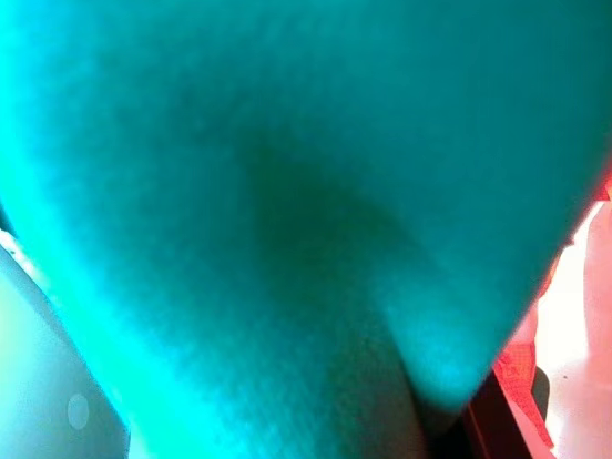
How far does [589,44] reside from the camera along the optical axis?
0.055m

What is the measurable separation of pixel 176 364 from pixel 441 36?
0.173ft

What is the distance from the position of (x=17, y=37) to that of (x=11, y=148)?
0.044 feet

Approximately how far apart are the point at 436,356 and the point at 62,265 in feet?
0.167

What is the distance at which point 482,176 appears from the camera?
57 millimetres

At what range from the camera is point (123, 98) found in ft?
0.159

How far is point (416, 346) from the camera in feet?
0.200

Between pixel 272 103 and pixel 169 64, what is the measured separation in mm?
12

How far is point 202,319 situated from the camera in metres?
0.056

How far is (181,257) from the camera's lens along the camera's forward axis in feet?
0.177

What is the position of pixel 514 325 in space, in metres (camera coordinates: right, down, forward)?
(0.031, 0.014, 0.064)

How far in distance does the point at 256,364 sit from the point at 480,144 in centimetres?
4.1

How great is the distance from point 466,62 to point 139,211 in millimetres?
44

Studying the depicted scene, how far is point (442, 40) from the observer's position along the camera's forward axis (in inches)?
2.05

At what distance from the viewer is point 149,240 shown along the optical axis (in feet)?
0.174

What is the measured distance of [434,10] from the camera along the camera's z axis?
51 millimetres

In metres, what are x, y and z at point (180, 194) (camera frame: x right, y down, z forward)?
(-0.015, -0.004, 0.052)

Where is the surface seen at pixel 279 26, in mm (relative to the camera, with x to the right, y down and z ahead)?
(-3, -23, 48)
